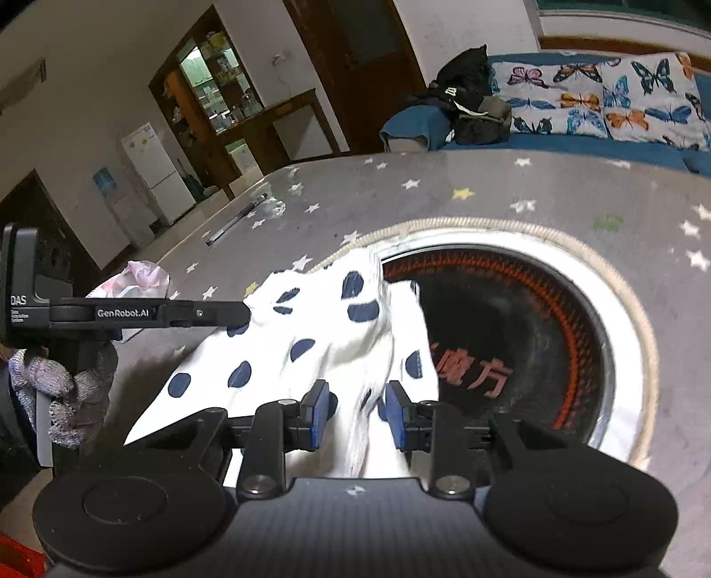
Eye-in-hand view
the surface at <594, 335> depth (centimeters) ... 16.7
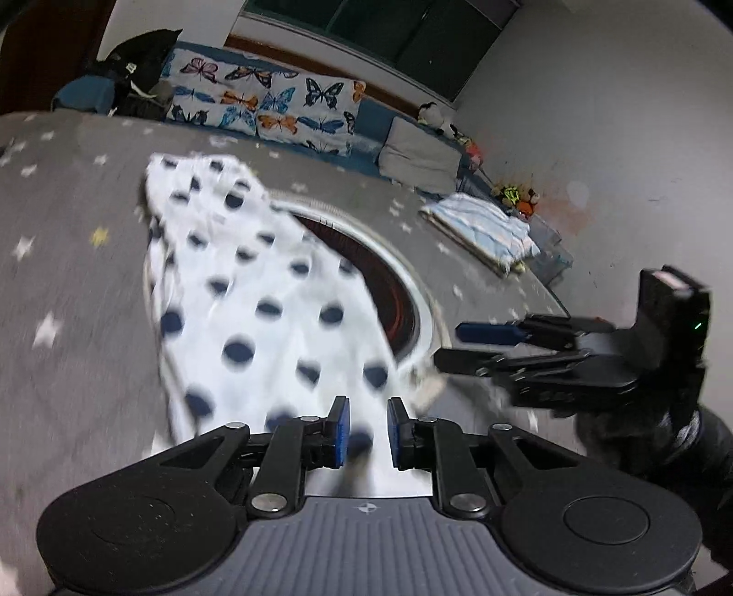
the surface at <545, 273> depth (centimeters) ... 190.8
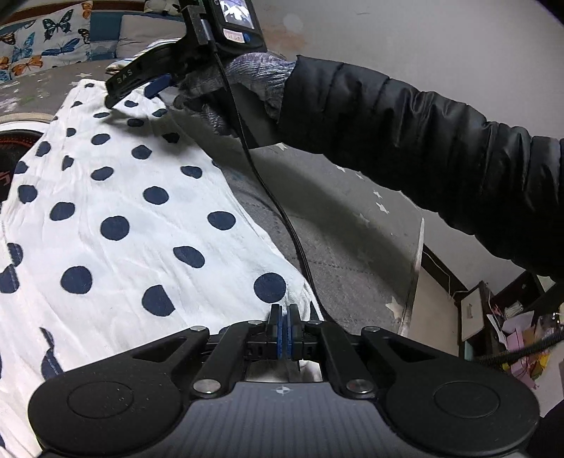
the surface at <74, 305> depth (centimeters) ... 10.7
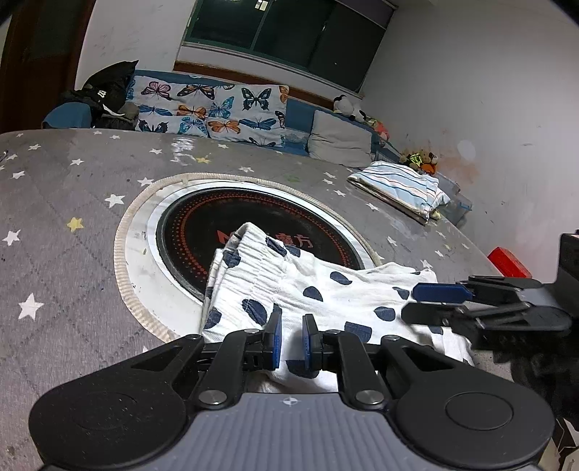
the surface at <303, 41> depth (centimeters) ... 231.3
